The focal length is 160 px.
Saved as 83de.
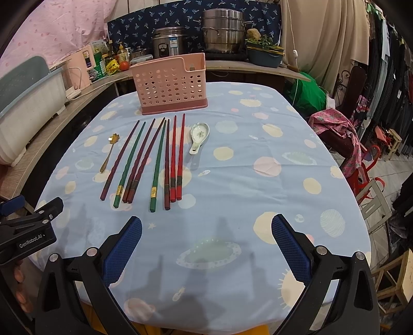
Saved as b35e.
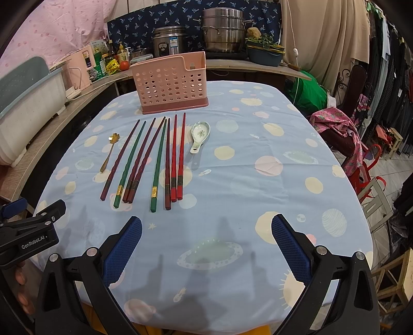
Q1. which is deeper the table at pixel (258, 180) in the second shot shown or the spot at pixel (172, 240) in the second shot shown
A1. The table at pixel (258, 180) in the second shot shown lies farther out.

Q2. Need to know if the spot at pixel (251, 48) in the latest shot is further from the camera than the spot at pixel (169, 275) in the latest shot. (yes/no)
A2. yes

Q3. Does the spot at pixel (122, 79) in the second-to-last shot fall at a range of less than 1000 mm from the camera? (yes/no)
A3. yes

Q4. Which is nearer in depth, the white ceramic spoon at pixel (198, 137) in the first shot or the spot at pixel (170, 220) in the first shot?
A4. The spot at pixel (170, 220) in the first shot is nearer.

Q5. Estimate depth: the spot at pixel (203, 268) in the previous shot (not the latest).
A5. Its depth is about 158 mm.

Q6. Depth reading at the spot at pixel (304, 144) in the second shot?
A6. 286 mm.

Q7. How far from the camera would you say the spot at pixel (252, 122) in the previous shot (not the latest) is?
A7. 340 mm or so.

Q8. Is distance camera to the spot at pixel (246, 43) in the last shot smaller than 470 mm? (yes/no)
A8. no

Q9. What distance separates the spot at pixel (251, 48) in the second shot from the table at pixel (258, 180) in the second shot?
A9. About 872 mm, straight-line.

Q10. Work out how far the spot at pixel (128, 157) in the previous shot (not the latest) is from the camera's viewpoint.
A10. Depth: 284 mm.

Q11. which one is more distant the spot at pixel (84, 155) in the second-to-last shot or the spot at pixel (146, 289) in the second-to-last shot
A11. My answer is the spot at pixel (84, 155) in the second-to-last shot.

